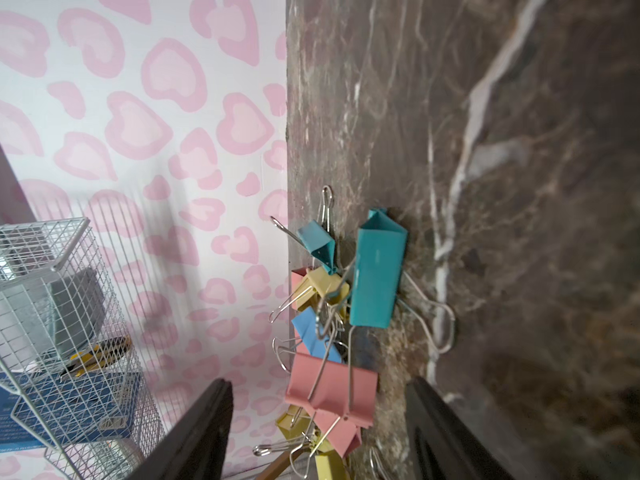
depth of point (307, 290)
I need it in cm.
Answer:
24.8 cm
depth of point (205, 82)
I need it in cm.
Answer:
34.1 cm
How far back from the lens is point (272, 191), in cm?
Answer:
42.3 cm
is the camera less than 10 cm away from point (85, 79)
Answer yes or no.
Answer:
No
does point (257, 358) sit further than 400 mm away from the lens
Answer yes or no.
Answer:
Yes
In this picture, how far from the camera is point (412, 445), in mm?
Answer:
89 mm
